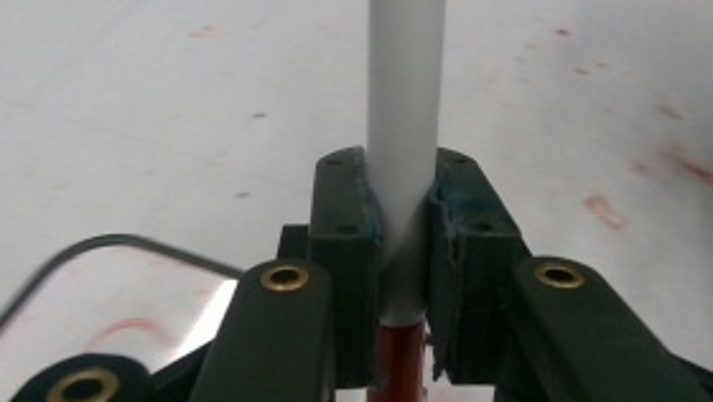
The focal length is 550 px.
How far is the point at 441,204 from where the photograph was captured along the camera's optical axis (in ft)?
0.289

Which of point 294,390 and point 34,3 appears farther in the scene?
point 34,3

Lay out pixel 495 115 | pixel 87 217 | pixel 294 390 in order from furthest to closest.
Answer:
pixel 495 115 > pixel 87 217 > pixel 294 390

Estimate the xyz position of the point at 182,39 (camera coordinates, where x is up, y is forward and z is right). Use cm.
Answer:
(6.3, 21.8, -6.8)

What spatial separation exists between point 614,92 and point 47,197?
0.204 m

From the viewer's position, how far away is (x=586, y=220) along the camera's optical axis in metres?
0.172

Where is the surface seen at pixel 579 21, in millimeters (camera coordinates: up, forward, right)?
(80, 251, 100)

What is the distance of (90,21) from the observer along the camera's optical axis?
22.2 cm

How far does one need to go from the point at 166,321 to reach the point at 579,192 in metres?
0.132

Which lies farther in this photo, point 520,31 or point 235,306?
point 520,31

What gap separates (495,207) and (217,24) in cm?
17.7

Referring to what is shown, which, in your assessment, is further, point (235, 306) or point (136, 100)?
point (136, 100)

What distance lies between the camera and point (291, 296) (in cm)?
7.1

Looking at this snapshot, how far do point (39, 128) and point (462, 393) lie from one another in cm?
15.4

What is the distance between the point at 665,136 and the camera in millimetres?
202

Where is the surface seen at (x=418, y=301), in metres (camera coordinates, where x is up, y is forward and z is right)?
(-0.017, 0.093, 0.011)

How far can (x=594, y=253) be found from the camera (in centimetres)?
16.4

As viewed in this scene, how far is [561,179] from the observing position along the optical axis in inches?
7.21

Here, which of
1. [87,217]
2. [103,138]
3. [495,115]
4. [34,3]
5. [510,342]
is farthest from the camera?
[34,3]

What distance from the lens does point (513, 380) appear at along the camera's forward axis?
0.250 feet

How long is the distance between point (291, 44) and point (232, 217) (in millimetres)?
90

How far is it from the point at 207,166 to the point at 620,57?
17.6cm

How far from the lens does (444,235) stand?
83 millimetres
